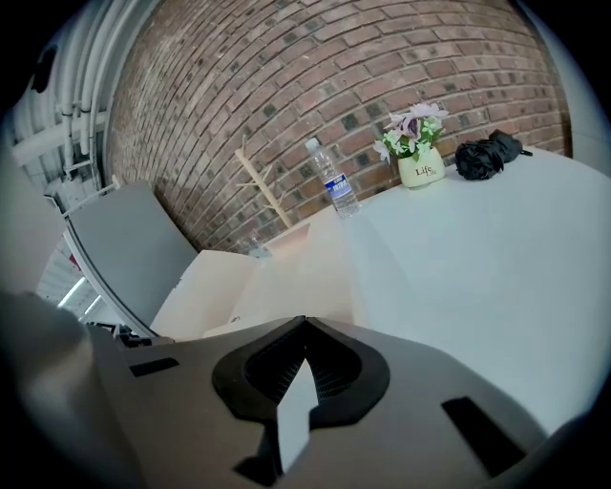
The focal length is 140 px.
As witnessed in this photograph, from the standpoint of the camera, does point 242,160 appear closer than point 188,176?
Yes

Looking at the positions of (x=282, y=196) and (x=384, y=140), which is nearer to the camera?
(x=384, y=140)

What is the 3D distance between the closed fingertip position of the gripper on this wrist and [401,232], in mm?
230

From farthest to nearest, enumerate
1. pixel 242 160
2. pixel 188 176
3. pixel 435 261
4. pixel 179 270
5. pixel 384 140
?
pixel 179 270 → pixel 188 176 → pixel 242 160 → pixel 384 140 → pixel 435 261

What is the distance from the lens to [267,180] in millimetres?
489

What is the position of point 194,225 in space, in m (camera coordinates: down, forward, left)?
(-0.124, 0.732, 0.666)

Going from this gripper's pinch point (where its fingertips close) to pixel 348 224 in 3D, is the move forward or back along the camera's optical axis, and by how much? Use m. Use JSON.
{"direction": "forward", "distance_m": 0.246}

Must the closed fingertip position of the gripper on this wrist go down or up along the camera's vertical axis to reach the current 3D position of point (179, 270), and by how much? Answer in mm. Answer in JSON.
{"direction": "down", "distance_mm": 79}

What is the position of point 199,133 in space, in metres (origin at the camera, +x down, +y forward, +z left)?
(-0.466, 0.417, 0.437)

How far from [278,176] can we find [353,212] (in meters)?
0.293

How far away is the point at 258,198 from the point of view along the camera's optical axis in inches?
21.32

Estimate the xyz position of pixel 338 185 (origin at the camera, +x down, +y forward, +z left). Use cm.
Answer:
(-15.1, 33.7, -8.3)

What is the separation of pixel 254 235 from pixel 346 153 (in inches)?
20.20

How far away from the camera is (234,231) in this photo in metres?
0.677

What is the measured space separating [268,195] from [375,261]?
36.1 cm

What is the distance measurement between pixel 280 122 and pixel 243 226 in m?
0.458

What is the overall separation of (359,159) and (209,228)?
31.12 inches

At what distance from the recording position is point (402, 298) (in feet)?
0.474

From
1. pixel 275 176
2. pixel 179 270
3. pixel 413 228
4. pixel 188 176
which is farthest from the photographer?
pixel 179 270

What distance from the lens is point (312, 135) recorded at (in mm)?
372

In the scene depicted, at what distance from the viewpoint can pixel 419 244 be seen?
0.185 meters

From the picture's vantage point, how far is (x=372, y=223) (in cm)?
30.2

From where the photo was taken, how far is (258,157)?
445 millimetres

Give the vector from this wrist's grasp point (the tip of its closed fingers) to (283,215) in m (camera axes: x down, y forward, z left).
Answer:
(-0.154, 0.351, 0.065)

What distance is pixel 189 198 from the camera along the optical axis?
620mm

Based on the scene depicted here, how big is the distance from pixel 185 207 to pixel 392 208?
0.968m

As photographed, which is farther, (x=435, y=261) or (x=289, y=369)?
(x=435, y=261)
